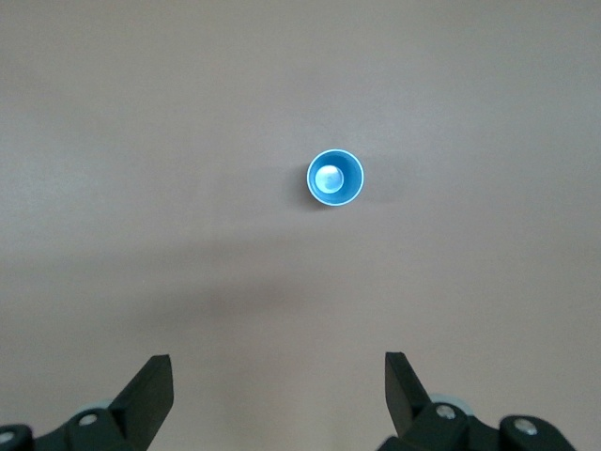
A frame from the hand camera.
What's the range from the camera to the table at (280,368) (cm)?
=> 64.1 centimetres
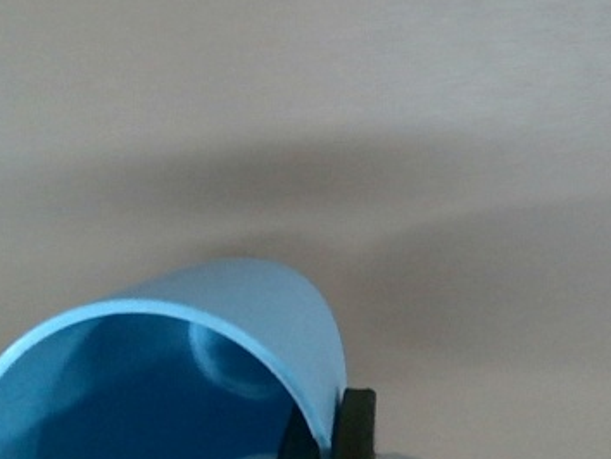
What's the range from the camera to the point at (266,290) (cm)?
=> 21.2 centimetres
